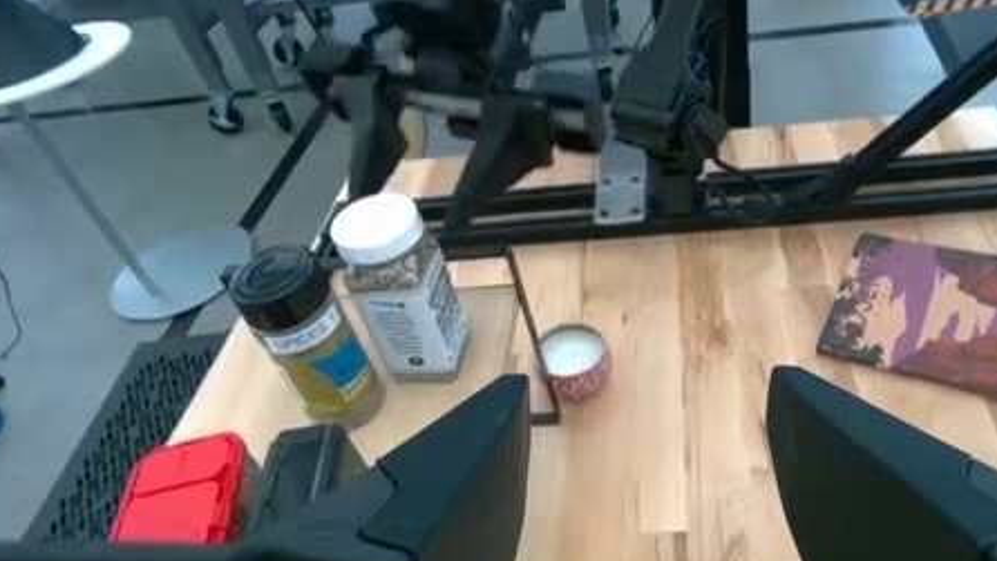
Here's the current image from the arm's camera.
distance, fingertips to the black-topped jar at pixel [282, 296]:
28.2cm
